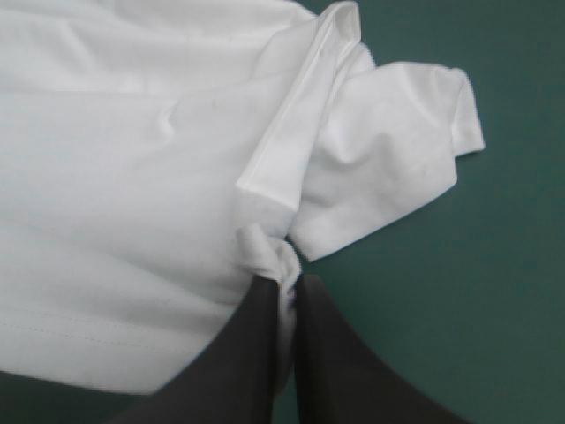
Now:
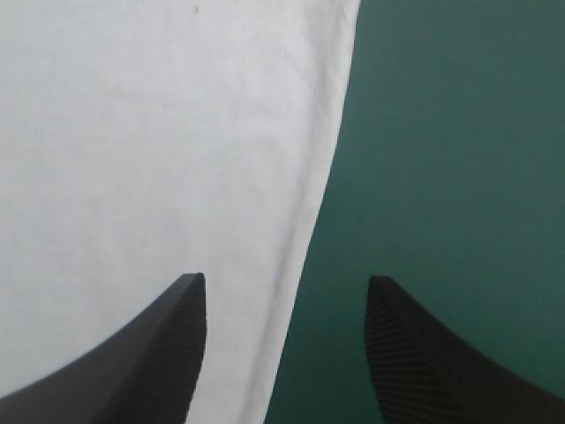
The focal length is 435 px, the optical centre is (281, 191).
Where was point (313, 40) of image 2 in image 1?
out of view
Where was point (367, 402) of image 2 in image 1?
out of view
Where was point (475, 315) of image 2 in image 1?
out of view
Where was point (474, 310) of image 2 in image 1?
out of view
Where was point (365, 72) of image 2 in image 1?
out of view
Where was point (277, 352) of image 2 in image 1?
out of view
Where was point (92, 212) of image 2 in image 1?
out of view
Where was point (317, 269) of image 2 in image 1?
out of view
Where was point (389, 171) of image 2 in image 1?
out of view
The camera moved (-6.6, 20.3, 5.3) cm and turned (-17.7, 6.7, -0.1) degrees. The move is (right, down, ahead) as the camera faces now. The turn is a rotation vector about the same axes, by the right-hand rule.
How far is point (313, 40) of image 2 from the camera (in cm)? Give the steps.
Match in image 1: out of view, so can't triangulate
Depth ~ 22.5 cm
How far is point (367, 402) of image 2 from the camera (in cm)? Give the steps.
Match in image 1: out of view, so can't triangulate
Depth ~ 25.9 cm
